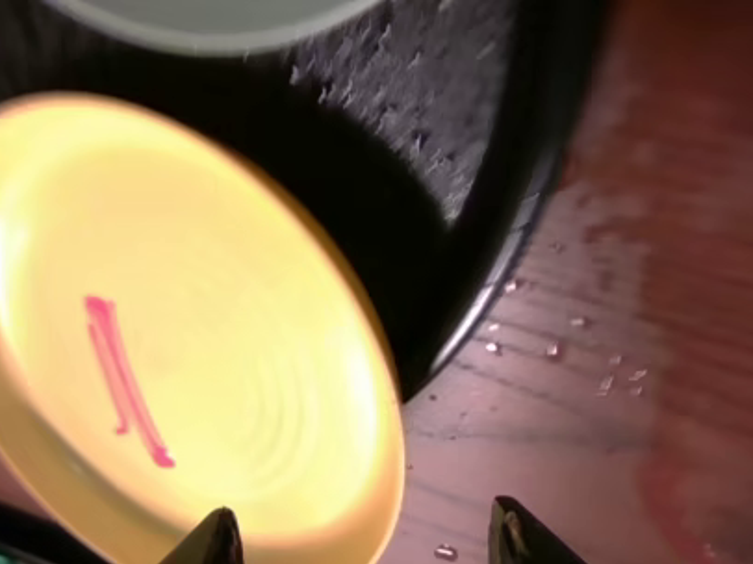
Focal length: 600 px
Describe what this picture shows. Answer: A yellowish plate with pink streaks is tilted beside a black tray-like object on a wet, reddish-brown surface, with dark gripper tips at the bottom edge.
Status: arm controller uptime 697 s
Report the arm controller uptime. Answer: 697 s
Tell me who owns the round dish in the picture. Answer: Can't tell from the photo.
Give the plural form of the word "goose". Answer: The plural of "goose" is "geese".
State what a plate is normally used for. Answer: Serving or holding food.
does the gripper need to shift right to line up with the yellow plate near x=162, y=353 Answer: Nope.
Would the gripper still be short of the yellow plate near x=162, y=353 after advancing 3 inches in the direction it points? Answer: Yep.
